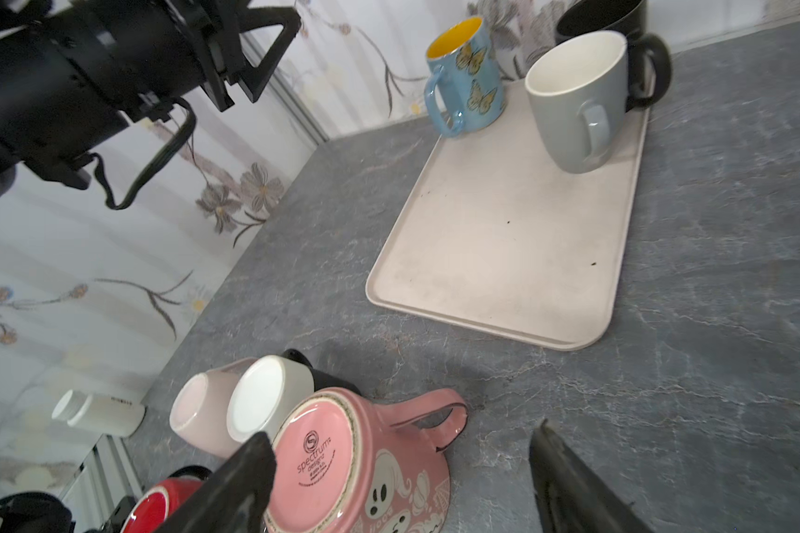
- Which direction, right or left, in the image should the blue butterfly mug be carried to place it onto the black handle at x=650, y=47?
- Right
- To get the black handle out of the picture by the shortest sideways route, do I slide it left or right?
- Right
- If a rail moved the gripper sideways until it reached the blue butterfly mug, would it carry the gripper left or right in the camera image?
- Right
